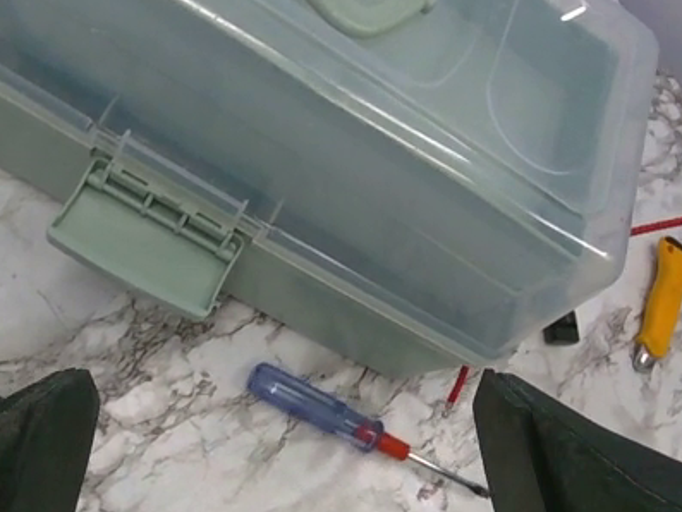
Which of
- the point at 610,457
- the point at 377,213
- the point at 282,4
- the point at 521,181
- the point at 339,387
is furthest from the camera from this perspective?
the point at 339,387

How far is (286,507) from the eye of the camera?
1.374 feet

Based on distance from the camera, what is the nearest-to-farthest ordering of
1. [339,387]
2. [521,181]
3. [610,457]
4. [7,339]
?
[610,457] < [521,181] < [7,339] < [339,387]

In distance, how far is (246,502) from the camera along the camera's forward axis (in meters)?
0.409

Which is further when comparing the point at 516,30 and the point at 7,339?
the point at 7,339

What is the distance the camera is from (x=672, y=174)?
0.739 meters

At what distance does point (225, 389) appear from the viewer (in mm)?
432

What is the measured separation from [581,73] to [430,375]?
0.243 metres

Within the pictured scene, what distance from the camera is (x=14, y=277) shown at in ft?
1.320

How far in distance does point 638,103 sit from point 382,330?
187mm

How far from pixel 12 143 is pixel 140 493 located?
0.706ft

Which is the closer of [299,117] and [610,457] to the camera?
[610,457]

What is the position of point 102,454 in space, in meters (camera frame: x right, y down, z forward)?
(-0.141, 0.117, 0.384)

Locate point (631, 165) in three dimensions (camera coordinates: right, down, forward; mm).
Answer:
(146, -45, 347)

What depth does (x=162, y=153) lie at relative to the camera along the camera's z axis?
13.02 inches

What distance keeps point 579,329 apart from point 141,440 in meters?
0.386

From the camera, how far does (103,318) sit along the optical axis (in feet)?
1.366

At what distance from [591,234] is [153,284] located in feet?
0.698

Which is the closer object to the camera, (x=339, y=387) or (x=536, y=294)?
(x=536, y=294)

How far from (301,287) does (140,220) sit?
0.324 feet

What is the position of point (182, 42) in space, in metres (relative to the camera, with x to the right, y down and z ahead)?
(-0.066, -0.089, 0.285)

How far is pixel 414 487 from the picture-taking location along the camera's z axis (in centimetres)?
46.3

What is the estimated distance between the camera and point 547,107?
33.3 cm
